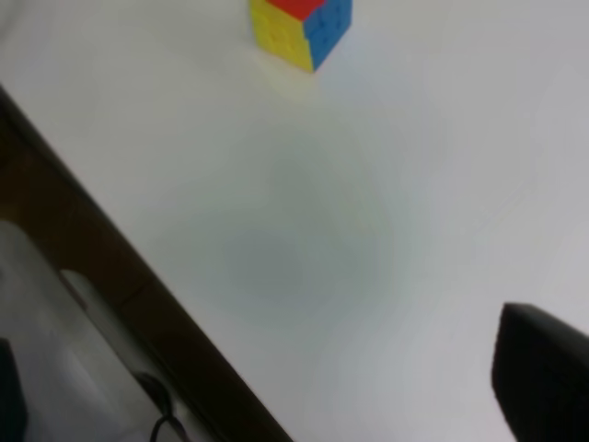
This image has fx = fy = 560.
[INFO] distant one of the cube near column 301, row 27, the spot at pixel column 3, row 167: The spot at pixel column 3, row 167
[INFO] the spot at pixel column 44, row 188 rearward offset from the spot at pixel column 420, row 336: 94.5 cm
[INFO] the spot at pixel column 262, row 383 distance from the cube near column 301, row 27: 23.3 cm
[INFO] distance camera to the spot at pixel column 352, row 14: 42.9 cm
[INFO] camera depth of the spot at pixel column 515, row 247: 36.5 cm
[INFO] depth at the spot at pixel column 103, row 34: 44.5 cm
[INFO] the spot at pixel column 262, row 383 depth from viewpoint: 34.1 cm
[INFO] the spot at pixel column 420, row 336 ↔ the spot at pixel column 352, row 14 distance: 24.5 cm
